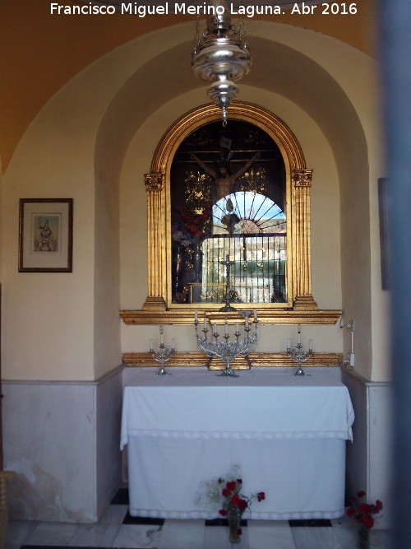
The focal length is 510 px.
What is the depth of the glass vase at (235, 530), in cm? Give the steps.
Edges: (234, 514), (235, 543)
Physical span: about 19.9 cm
Span in pixels = sqrt((235 - 234)^2 + (543 - 514)^2) = 29 px
Distance from the camera = focal length * physical span / span in pixels = 510 * 19.9 / 29 = 350.0 cm
